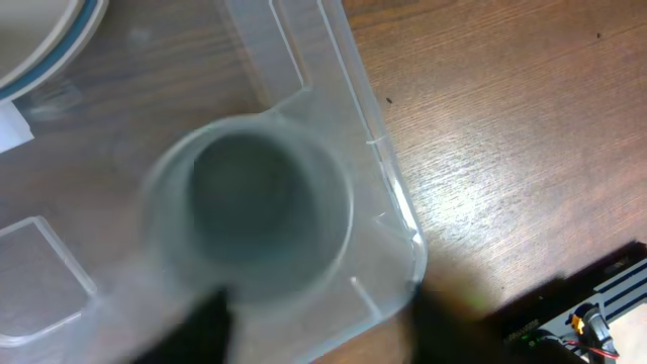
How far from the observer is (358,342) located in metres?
0.307

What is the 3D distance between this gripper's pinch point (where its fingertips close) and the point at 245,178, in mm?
158

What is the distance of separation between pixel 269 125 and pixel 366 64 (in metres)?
0.090

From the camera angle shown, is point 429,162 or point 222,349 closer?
point 222,349

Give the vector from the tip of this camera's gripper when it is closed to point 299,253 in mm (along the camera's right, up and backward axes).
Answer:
(-18, -20, -159)

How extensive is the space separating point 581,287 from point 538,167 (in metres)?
0.155

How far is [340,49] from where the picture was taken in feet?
0.808

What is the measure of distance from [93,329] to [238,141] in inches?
6.91

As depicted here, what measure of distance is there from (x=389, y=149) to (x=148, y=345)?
0.244m

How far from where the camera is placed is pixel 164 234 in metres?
0.235

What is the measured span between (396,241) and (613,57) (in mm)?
284

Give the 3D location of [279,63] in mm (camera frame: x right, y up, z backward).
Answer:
(-32, 87, -237)

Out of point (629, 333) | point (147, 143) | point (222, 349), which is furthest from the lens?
point (629, 333)

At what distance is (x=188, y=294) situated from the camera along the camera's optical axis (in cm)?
24.4

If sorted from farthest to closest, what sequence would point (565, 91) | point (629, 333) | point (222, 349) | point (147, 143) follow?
point (629, 333) → point (565, 91) → point (147, 143) → point (222, 349)

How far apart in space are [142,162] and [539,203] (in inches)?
14.32

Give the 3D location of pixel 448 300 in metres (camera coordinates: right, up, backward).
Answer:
(0.125, -0.117, -0.327)

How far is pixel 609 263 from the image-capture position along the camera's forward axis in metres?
0.378

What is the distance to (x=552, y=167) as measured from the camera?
328 mm

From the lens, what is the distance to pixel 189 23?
0.216m

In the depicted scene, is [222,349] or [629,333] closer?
[222,349]

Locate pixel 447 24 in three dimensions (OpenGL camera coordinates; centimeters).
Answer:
(10.0, 12.9, -26.5)

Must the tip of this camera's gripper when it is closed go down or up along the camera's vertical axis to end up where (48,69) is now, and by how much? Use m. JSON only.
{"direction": "up", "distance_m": 0.087}

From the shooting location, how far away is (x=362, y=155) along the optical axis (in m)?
0.268

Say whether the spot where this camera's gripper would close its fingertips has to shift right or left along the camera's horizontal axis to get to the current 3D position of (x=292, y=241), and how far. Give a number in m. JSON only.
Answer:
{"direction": "left", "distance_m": 0.023}

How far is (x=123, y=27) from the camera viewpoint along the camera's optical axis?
20.6 centimetres
